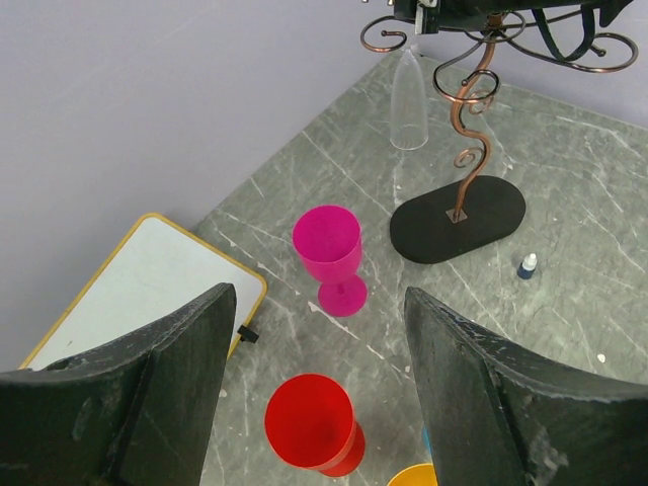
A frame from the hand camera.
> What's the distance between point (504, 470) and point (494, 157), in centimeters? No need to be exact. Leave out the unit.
71
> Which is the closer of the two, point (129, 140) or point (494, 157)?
point (129, 140)
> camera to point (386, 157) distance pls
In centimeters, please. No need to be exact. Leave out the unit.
74
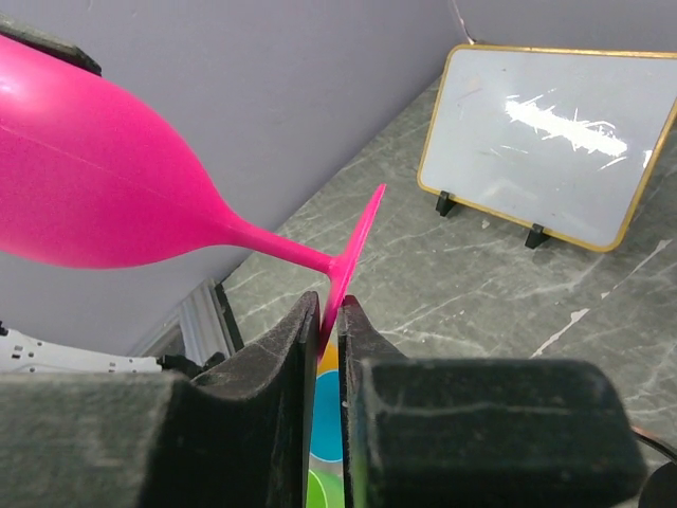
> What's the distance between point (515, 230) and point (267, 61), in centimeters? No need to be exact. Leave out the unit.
47
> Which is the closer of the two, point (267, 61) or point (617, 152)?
point (617, 152)
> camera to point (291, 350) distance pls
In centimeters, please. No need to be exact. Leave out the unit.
9
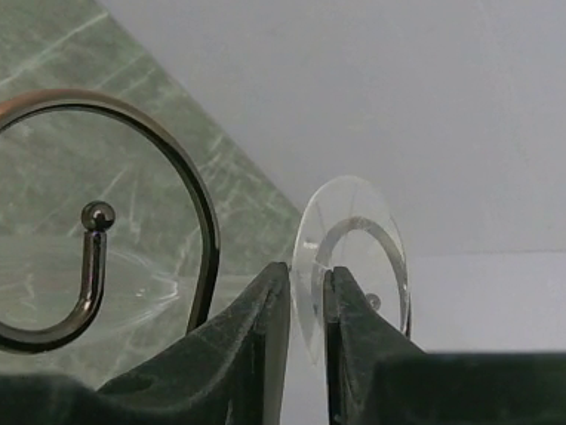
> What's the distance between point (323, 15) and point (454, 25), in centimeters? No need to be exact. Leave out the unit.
10
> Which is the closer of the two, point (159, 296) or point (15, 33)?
point (15, 33)
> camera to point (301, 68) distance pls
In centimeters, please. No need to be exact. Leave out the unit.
49
